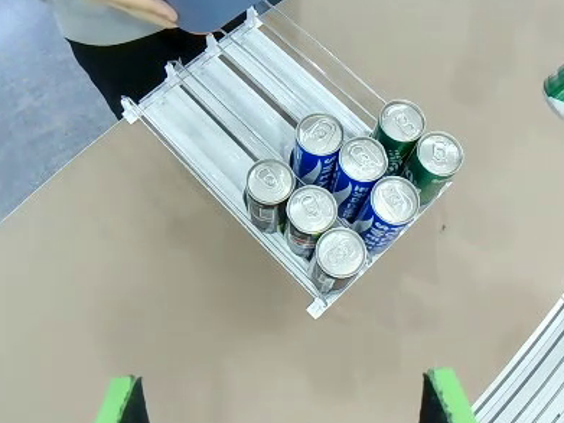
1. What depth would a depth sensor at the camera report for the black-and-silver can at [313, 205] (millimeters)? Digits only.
529
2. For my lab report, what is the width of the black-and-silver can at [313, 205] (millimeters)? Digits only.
47
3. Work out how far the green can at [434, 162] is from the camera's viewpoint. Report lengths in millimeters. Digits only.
532
